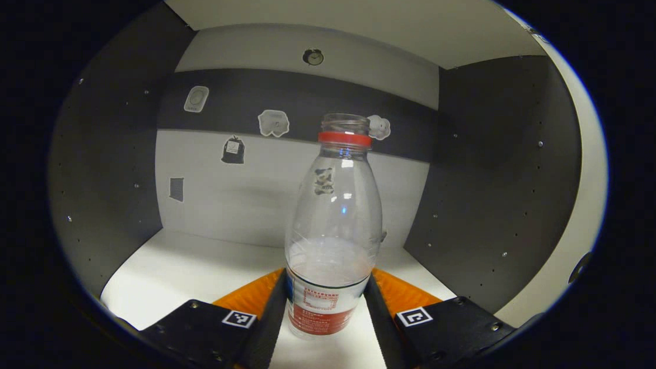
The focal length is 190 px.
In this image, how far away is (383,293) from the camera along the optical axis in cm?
9.5

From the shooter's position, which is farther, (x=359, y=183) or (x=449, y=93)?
(x=449, y=93)

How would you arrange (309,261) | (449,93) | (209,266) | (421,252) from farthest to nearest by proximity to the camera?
(421,252), (449,93), (209,266), (309,261)

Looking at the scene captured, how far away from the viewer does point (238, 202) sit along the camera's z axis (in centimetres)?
27.1

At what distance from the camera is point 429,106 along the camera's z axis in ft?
0.908

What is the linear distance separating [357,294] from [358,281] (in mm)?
18

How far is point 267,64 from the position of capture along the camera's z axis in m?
0.210

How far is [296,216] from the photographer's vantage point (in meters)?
0.102

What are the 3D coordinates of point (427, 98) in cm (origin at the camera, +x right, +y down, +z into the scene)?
(18.1, -17.6, 27.2)

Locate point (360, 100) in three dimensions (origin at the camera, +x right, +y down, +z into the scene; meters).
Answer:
(0.049, -0.143, 0.254)

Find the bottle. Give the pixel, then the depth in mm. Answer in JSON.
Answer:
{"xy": [332, 229], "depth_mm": 93}

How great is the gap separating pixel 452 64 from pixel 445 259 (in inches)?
15.36

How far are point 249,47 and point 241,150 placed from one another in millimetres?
189

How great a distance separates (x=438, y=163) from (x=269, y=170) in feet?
0.933

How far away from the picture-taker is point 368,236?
3.84 inches

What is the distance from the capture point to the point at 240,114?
0.227m

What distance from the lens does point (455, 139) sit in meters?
0.250

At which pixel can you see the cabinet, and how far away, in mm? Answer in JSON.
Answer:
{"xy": [478, 159], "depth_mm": 205}
